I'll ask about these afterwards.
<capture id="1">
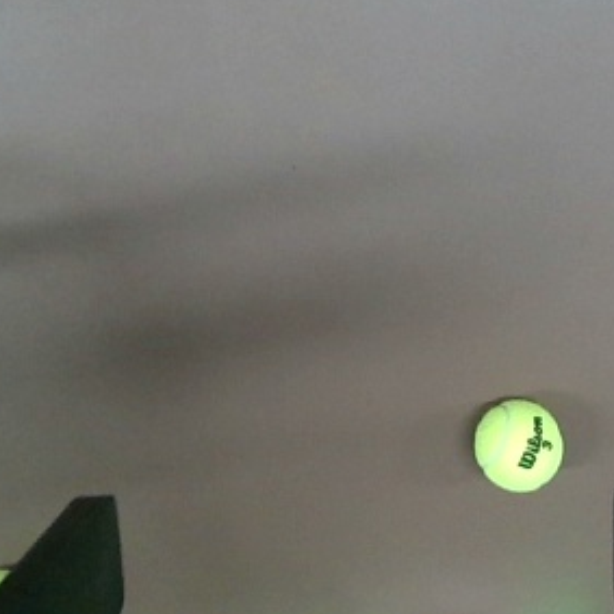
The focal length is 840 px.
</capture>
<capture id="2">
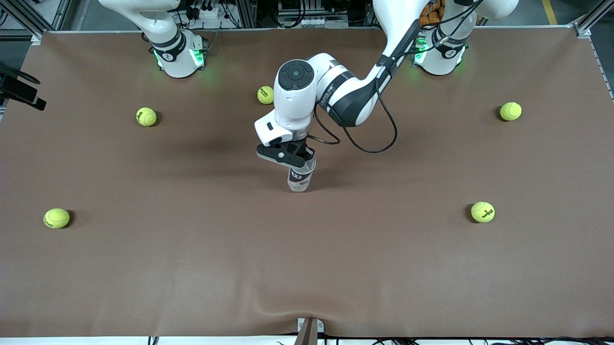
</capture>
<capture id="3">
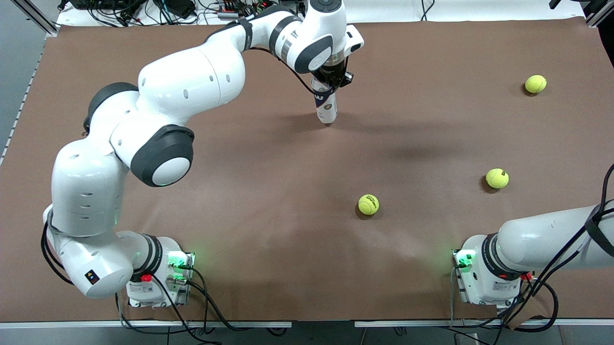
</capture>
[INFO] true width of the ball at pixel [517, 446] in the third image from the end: 3 inches
